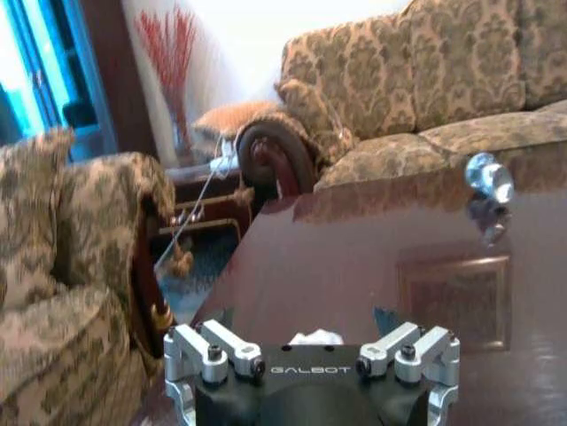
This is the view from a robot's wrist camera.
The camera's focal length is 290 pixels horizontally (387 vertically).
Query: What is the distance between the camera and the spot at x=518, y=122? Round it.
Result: 112 cm.
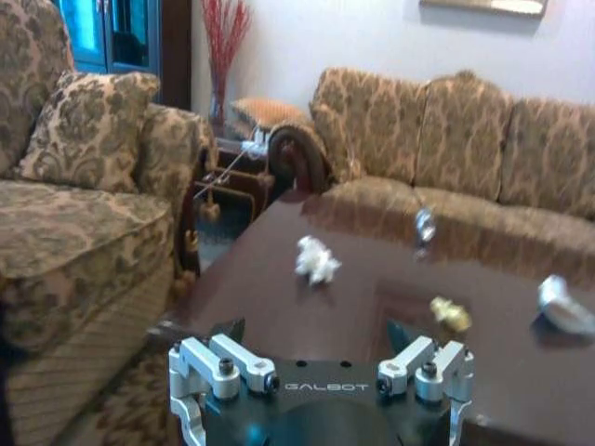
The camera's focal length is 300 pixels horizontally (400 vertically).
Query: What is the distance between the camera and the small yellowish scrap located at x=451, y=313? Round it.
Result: 52 cm.
